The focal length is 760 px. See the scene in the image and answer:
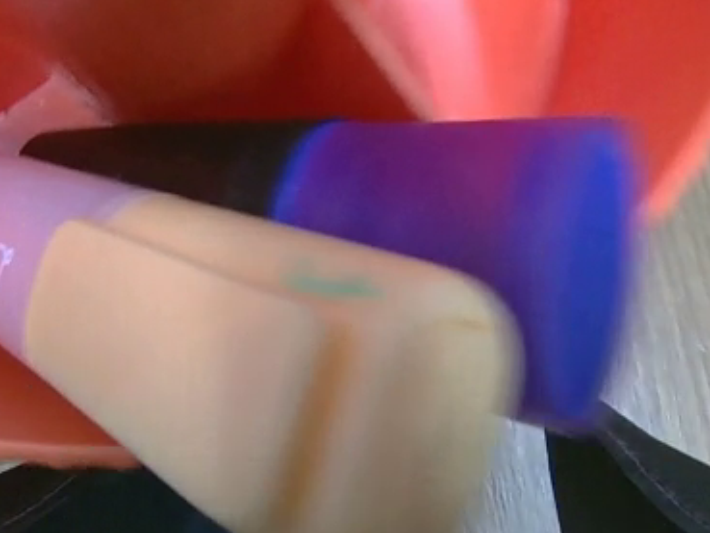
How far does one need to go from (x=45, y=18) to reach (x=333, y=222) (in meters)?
0.034

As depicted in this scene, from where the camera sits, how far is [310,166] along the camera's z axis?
0.076 m

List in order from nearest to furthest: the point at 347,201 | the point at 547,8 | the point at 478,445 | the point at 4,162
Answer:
the point at 478,445 → the point at 347,201 → the point at 4,162 → the point at 547,8

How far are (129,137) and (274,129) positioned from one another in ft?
0.091

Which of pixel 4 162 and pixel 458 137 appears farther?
pixel 4 162

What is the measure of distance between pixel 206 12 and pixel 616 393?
0.142m

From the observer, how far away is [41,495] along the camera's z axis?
9.0 centimetres

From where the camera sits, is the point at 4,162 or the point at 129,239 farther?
the point at 4,162

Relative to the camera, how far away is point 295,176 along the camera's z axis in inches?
3.01

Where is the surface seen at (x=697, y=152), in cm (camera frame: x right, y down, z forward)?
(3.8, -1.2, 8.1)

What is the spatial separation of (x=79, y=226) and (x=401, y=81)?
0.035 metres

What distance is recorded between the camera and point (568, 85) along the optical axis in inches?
5.39

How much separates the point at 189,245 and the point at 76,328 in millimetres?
14

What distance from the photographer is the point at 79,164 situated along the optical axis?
107 millimetres

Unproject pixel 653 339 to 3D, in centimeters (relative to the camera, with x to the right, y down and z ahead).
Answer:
(7.3, 1.8, 17.9)

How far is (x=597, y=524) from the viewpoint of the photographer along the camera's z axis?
0.108 metres

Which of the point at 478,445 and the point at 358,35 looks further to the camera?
the point at 358,35

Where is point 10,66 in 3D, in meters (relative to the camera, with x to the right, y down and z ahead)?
(-0.056, -0.033, 0.128)

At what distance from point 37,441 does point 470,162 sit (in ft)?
0.161

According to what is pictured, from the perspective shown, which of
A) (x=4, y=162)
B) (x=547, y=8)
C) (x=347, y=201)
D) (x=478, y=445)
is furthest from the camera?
(x=547, y=8)

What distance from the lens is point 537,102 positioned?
0.477ft

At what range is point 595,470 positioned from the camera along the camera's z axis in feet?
0.358

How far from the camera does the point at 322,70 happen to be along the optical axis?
88mm
